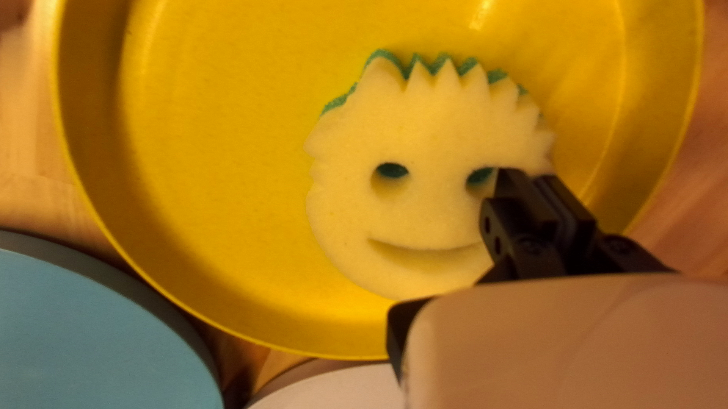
[request] Is the smiley-face sponge at (425, 208) less than 2.6 inches away from where the picture was taken? Yes or no?
[reply] no
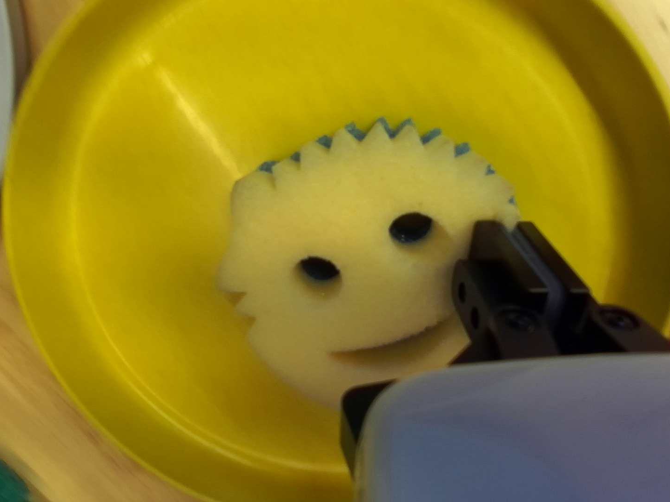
[request] Is the round pale-yellow foam sponge at (345, 280) less than 10 inches away from where the picture was taken? Yes or no?
[reply] yes
